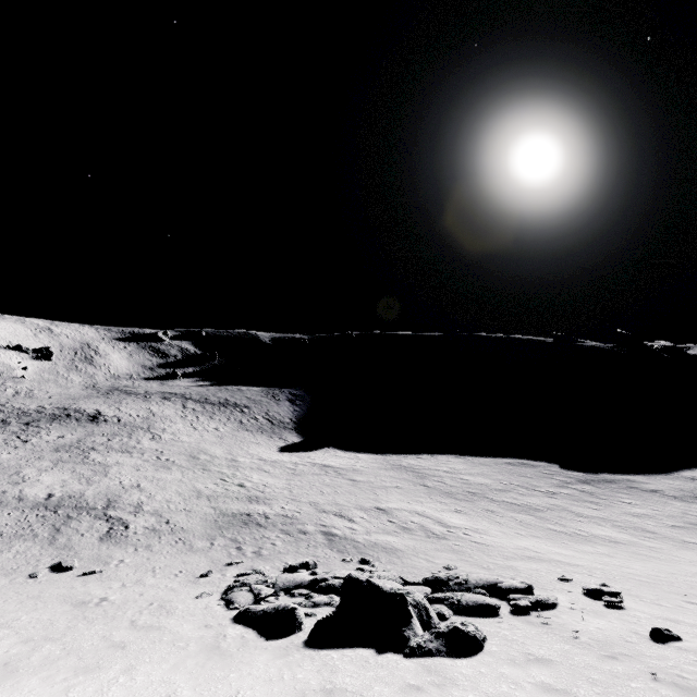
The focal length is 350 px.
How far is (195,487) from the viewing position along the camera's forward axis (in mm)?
26719

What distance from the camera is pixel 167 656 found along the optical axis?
25.3 feet

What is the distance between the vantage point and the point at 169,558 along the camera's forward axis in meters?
15.8

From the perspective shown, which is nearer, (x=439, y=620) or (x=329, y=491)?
(x=439, y=620)

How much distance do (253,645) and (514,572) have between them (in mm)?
11060

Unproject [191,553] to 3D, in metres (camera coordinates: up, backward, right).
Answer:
(-9.65, -16.38, -7.39)

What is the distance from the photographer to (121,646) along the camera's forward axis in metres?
8.22

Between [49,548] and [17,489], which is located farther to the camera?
[17,489]

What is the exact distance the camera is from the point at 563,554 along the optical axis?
18266 mm

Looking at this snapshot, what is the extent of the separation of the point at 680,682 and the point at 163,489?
2806 centimetres

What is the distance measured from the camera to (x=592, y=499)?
30922mm

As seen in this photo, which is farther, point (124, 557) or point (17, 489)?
point (17, 489)

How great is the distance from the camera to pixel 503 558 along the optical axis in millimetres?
17141

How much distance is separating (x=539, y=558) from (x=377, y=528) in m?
8.58

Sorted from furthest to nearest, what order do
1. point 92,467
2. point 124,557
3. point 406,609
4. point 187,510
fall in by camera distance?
point 92,467
point 187,510
point 124,557
point 406,609

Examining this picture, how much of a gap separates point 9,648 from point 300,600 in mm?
7094

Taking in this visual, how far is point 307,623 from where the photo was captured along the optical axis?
368 inches

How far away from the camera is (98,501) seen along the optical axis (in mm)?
22828

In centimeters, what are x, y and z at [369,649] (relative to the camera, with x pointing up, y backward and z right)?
(-664, -768, 47)

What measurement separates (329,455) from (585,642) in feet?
135

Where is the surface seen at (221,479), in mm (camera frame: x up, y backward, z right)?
(-11003, -29219, -10637)

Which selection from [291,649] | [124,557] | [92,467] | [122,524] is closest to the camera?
[291,649]

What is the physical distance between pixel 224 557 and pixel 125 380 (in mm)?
76602
